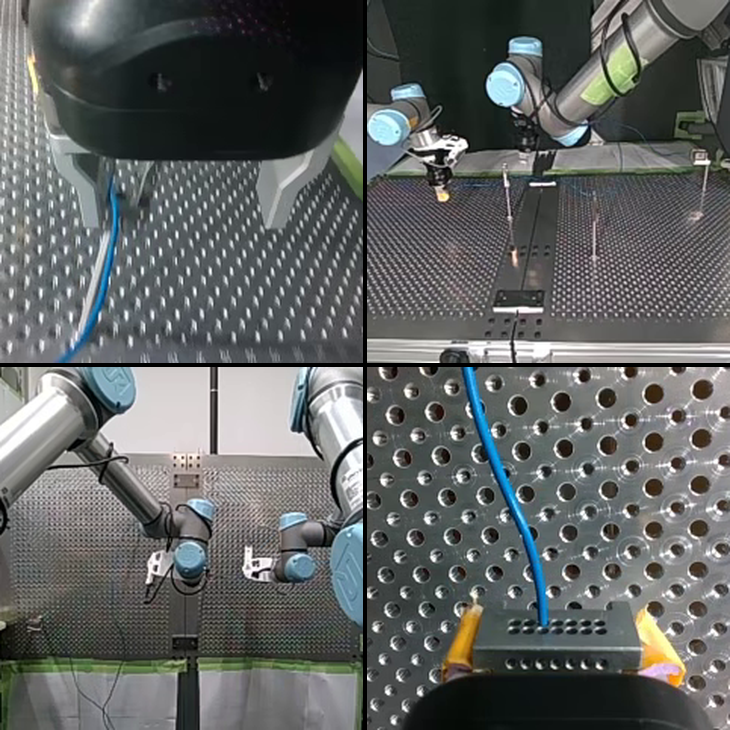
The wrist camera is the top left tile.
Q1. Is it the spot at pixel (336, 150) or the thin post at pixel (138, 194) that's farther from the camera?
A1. spot at pixel (336, 150)

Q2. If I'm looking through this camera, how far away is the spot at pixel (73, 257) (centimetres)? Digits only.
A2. 35

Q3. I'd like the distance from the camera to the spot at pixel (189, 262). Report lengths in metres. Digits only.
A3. 0.39

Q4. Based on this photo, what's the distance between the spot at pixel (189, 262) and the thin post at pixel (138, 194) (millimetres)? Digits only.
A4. 166

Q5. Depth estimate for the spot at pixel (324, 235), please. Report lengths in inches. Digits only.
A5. 19

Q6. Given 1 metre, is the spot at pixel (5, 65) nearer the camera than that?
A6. Yes.

